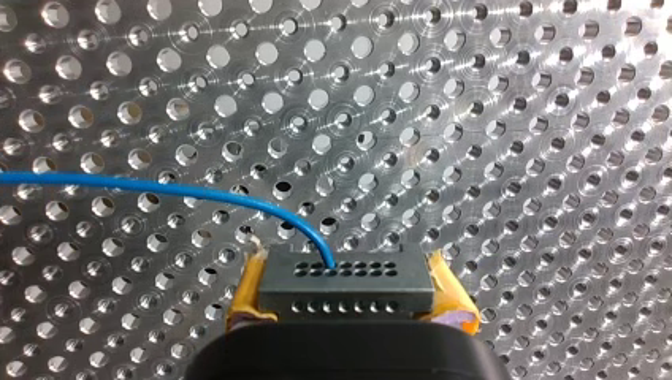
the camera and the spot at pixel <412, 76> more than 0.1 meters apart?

Yes.

